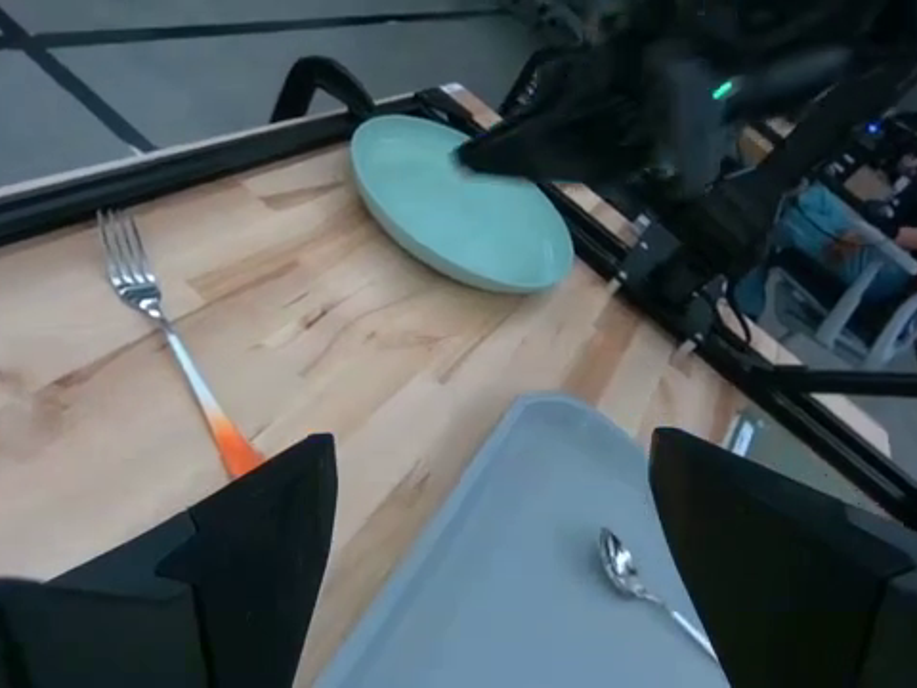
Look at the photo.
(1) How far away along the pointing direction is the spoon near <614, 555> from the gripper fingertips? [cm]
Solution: Around 27.0 cm
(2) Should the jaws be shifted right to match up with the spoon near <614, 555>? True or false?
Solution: True
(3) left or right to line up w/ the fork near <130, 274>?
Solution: Left
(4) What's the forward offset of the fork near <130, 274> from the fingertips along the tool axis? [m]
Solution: Around 0.296 m
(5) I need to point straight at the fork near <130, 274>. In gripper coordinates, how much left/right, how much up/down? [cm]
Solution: 21.0 cm left, then 3.5 cm down
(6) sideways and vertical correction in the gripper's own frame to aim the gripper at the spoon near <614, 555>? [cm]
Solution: 11.6 cm right, then 23.3 cm down
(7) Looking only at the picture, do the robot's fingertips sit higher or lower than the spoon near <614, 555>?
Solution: Higher
